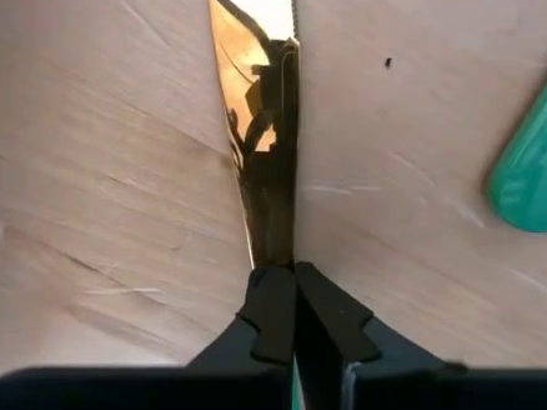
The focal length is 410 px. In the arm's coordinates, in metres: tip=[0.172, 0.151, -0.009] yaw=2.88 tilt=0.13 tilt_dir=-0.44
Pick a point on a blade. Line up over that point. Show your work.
Blade: at (275, 253)
Spot straight below the gripper: (297, 278)
Offset right in the image ≈ -0.006 m
Offset up in the image ≈ 0.008 m
Image right, in the arm's axes = (cos(yaw), sin(yaw)) = (cos(2.88), sin(2.88)) = (-0.966, 0.259)
Image up, in the arm's axes = (-sin(yaw), cos(yaw)) = (-0.259, -0.966)
Move = offset right * image right + offset up * image up = -0.006 * (-0.966, 0.259) + 0.008 * (-0.259, -0.966) = (0.004, -0.009) m
New position = tip + move = (0.172, 0.151) + (0.004, -0.009) = (0.176, 0.142) m
Length of the move = sqrt(0.004^2 + (-0.009)^2) = 0.010 m
Already lined up (within 0.02 m)? 0.010 < 0.02, so yes
